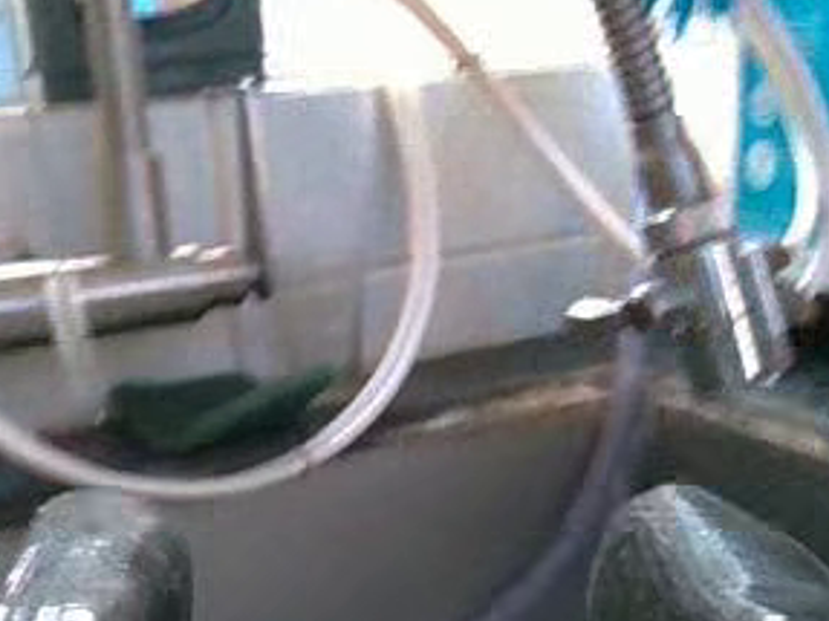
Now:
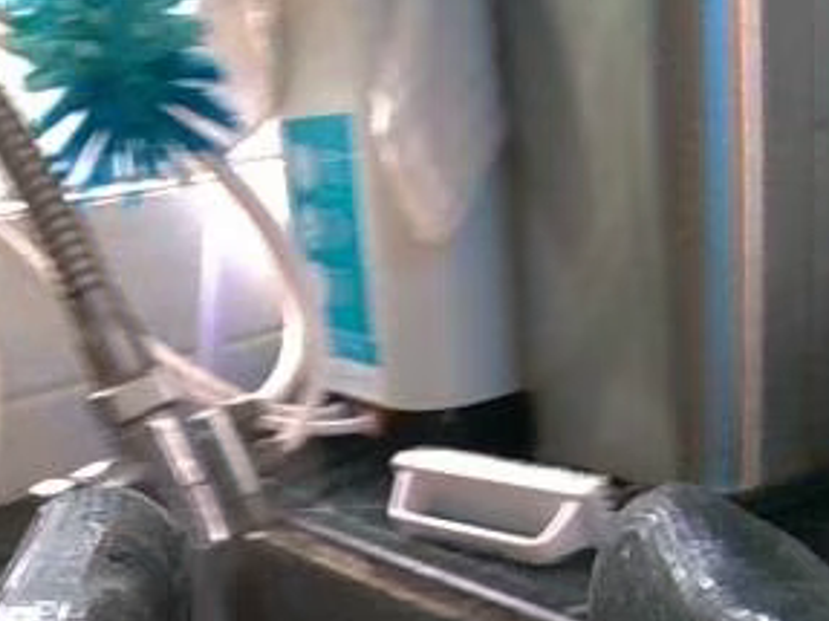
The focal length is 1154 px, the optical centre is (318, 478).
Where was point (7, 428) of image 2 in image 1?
[443, 284]
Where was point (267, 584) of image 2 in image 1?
[694, 457]
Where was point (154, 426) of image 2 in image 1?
[705, 254]
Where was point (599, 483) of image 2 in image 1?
out of view
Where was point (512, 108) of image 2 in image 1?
out of view
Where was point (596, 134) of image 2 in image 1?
out of view
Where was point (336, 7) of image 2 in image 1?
out of view
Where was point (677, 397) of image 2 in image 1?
out of view
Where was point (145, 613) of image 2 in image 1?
on the gripper
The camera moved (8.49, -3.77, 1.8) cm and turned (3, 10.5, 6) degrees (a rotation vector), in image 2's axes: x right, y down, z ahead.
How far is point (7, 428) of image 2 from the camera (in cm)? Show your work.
In image 1: (443, 284)
Lens distortion: small
Corrected for the turn = (443, 284) rotated by (-3, -10.5, -6) degrees = (213, 345)
Shift in x = 213 − 7 = 206 px
Pixels from centre = 213 − 318 = -105 px
Depth = (focal length × move right − pixels from centre × move ahead) ÷ shift = (1154 × 8.49 − (-105) × 1.8) ÷ 206 = (9797.46 − (-189)) ÷ 206 = 9986.46 ÷ 206 = 48.5 cm
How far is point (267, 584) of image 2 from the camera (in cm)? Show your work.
In image 1: (694, 457)
Lens distortion: small
Corrected for the turn = (694, 457) rotated by (-3, -10.5, -6) degrees = (470, 490)
Shift in x = 470 − 267 = 203 px
Pixels from centre = 470 − 318 = 152 px
Depth = (focal length × move right − pixels from centre × move ahead) ÷ shift = (1154 × 8.49 − 152 × 1.8) ÷ 203 = (9797.46 − 273.6) ÷ 203 = 9523.86 ÷ 203 = 46.9 cm
